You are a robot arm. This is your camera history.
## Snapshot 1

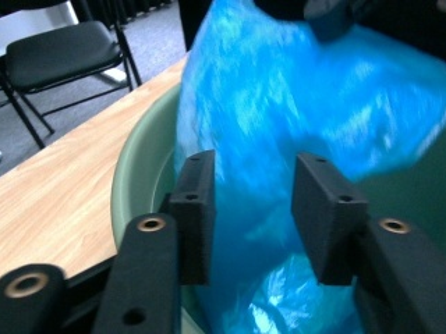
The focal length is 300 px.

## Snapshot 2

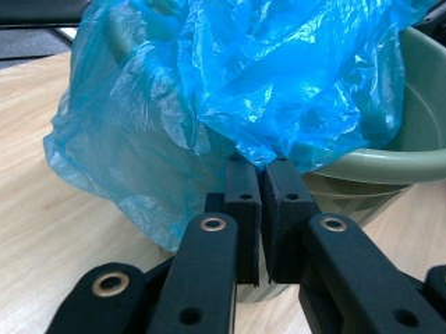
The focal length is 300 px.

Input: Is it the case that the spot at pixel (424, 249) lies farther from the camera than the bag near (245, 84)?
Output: Yep.
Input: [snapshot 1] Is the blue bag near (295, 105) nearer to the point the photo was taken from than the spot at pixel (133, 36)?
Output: Yep.
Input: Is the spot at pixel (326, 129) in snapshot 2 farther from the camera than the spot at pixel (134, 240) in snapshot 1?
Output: Yep.
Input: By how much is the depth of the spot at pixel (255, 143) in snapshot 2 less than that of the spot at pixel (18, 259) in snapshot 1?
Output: 9.2 inches.
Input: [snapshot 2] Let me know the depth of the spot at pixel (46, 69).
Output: Approximately 17.5 inches.
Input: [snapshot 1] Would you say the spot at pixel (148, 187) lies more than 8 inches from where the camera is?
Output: Nope.
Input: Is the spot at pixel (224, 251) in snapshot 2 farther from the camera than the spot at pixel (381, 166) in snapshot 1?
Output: Nope.
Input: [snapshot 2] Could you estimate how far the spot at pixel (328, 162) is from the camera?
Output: Approximately 4.3 inches.
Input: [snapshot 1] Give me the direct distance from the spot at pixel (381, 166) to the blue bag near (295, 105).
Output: Approximately 2.1 inches.
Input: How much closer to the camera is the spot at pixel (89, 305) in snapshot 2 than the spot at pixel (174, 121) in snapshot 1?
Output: 5.3 inches.
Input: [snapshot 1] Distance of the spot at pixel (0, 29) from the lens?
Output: Approximately 58.8 inches.
